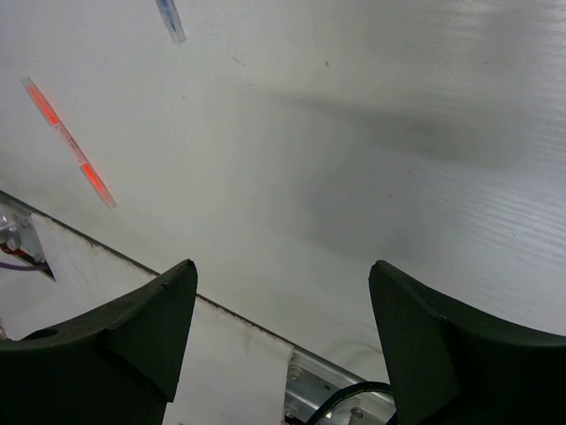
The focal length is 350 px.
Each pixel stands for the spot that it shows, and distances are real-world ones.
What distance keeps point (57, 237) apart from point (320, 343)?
0.385 m

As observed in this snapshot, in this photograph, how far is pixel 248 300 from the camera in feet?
1.059

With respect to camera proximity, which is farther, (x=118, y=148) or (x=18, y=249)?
(x=18, y=249)

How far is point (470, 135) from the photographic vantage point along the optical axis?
175mm

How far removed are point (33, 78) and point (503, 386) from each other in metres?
0.441

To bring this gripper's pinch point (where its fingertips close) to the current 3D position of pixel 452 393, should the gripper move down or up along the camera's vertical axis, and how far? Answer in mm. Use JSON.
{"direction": "down", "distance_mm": 18}

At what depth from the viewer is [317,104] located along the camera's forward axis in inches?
8.22

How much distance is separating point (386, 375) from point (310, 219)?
144 millimetres

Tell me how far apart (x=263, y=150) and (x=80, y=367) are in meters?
0.194

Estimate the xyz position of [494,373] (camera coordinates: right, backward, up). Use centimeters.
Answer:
(3.6, -6.1, -2.8)

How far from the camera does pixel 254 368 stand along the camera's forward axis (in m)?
0.358

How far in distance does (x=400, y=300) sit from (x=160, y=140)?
0.246 meters

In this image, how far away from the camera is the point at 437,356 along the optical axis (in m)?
0.084

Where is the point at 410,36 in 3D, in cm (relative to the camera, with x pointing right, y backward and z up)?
(6.0, -17.0, 8.8)

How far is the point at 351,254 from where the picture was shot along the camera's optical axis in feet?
0.798

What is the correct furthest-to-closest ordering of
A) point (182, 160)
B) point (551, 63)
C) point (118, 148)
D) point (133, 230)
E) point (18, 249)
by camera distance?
point (18, 249) → point (133, 230) → point (118, 148) → point (182, 160) → point (551, 63)

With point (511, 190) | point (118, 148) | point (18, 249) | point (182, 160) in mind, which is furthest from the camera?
point (18, 249)

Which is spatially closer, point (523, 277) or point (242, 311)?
point (523, 277)

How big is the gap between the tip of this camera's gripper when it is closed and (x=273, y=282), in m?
0.151

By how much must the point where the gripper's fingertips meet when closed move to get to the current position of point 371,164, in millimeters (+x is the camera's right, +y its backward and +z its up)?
(52, -59, 53)

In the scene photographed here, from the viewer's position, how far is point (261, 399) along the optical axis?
0.380 metres

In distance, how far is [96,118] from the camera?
1.048ft

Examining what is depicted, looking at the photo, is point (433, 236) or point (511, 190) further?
point (433, 236)

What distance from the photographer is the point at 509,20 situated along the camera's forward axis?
0.149 m

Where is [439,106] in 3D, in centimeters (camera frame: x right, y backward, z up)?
(7.7, -17.6, 5.6)

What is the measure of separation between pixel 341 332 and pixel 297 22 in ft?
0.732

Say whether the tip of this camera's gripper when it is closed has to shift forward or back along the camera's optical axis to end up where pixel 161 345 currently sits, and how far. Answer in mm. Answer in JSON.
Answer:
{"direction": "back", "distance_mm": 43}
